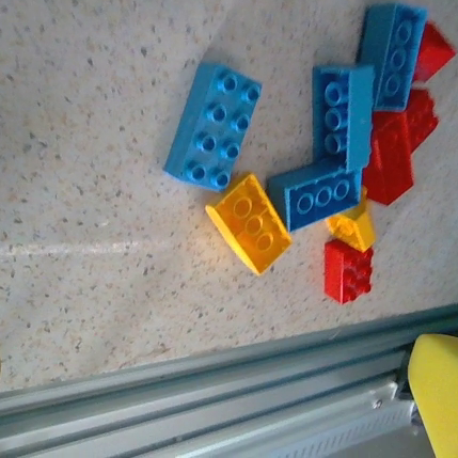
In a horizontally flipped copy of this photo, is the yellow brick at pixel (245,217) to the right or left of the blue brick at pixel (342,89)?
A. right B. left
A
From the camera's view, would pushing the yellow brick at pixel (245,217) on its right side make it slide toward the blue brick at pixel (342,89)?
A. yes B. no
B
